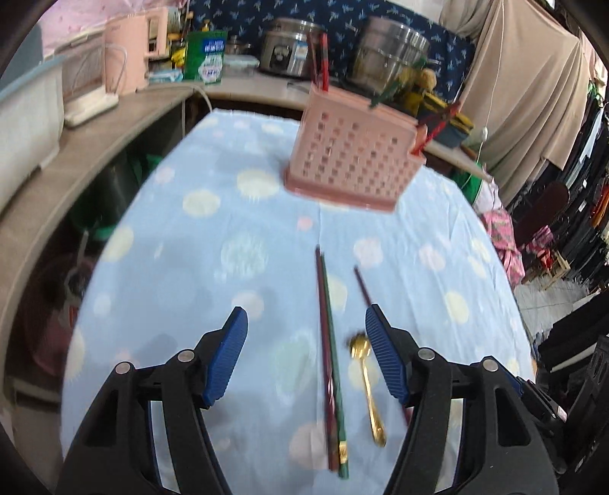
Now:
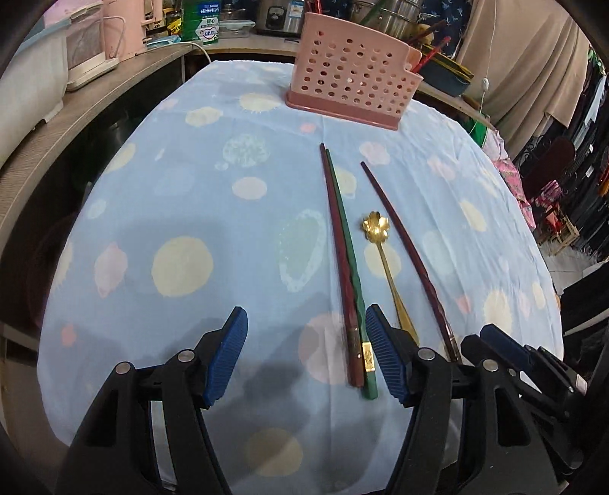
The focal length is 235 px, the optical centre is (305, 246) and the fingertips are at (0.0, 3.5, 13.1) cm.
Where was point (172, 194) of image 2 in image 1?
[175, 306]
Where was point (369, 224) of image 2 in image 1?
[354, 342]
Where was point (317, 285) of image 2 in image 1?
[305, 400]
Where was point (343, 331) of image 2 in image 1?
[325, 435]
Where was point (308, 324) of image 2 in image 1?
[297, 432]
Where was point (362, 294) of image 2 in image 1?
[343, 406]
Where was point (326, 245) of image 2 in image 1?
[315, 364]
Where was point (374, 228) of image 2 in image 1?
[359, 347]
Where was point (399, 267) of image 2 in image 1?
[377, 378]
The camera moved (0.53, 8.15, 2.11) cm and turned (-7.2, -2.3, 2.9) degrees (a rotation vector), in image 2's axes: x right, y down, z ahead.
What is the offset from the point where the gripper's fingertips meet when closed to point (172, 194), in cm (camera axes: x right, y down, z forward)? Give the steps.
In image 1: (175, 306)
Lens distortion: too large to triangulate
Depth ~ 17.6 cm
Right of the camera ~ -11.5 cm
Down from the camera ~ -4.6 cm
Offset = (right, down, depth) - fingertips = (-11.5, -4.6, 17.6) - (0.0, 3.5, 13.1) = (-11.5, -8.1, 4.5) cm
Between the fingers? no
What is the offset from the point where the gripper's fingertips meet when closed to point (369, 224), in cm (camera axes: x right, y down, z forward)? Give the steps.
In image 1: (354, 342)
Lens distortion: too large to triangulate
Depth ~ 19.1 cm
Right of the camera = (x - centre x) * depth / focal length = (369 - 305) * 19.1 / 235 = 5.2 cm
Down from the camera = (y - centre y) * depth / focal length = (224 - 246) * 19.1 / 235 = -1.8 cm
Offset = (right, down, depth) - fingertips = (5.2, -1.8, 19.1) - (0.0, 3.5, 13.1) = (5.2, -5.3, 6.0) cm
Between the fingers? no
